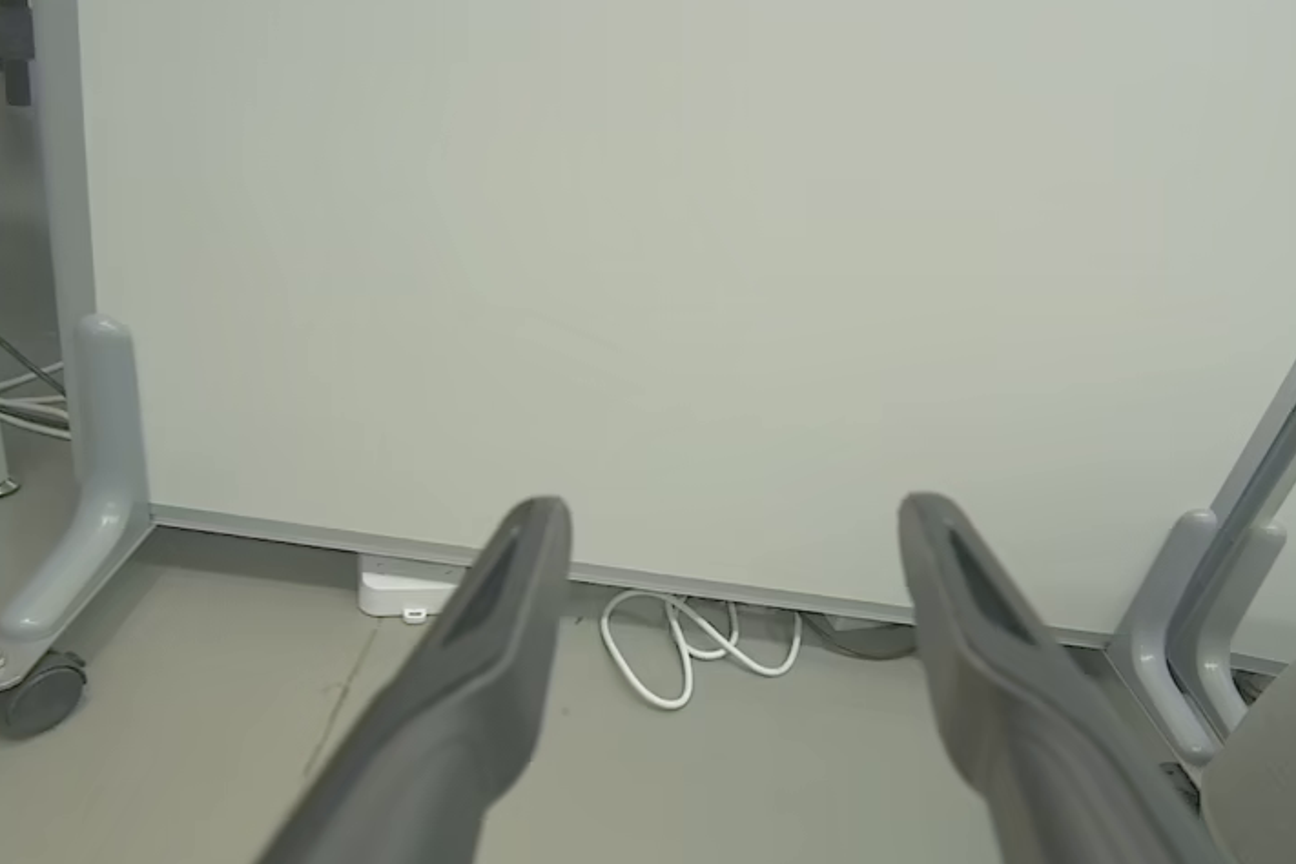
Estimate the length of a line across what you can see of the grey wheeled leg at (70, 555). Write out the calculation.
Physical size ≈ 27.7 cm
Edge pixels: (11, 734), (134, 367)
Size in pixels = √((134 − 11)² + (734 − 367)²) = 387 px
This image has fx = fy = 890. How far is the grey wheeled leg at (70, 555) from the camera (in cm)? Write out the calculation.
Depth = focal length × physical size ÷ size in pixels = 890 × 27.7 ÷ 387 = 63.7 cm
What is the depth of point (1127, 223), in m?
0.694
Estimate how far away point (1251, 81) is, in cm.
64.7
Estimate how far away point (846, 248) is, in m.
0.683
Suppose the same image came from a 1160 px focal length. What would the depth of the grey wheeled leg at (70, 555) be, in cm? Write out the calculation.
Depth = focal length × physical size ÷ size in pixels = 1160 × 27.7 ÷ 387 = 83.0 cm
